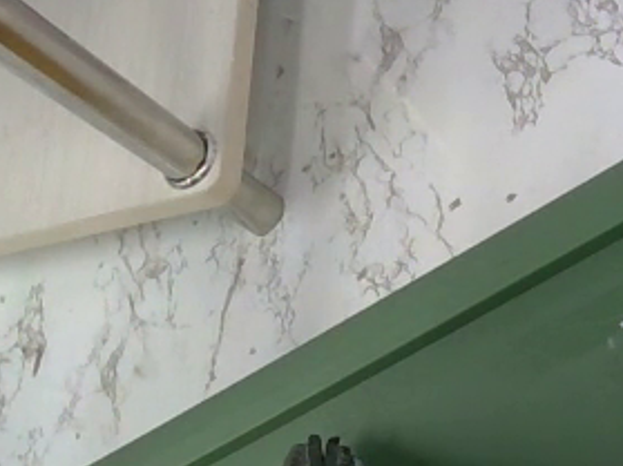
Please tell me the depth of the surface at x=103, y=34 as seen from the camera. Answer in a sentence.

The surface at x=103, y=34 appears at a camera distance of 0.498 metres.

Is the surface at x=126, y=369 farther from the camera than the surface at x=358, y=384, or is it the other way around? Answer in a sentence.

Between the surface at x=126, y=369 and the surface at x=358, y=384, the more distant from the lens is the surface at x=126, y=369.

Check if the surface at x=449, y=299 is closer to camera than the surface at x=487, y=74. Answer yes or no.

yes

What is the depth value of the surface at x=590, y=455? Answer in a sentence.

The distance between the lens and the surface at x=590, y=455 is 0.134 metres.

